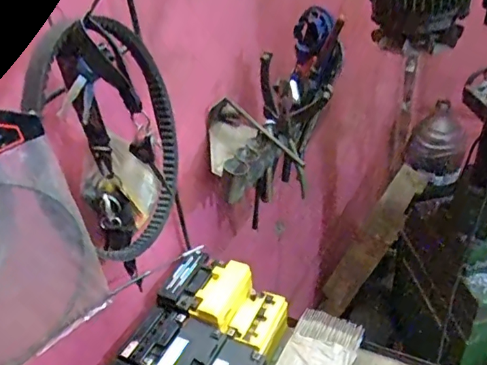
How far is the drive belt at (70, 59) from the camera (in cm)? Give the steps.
Edges: (50, 27), (162, 230)
Real size ≈ 27.9 cm
Apparent size = √((162 - 50)² + (230 - 27)²) = 232 px
Focal length ≈ 500 px
Depth = focal length × real size / apparent size = 500 × 27.9 / 232 = 60.1 cm
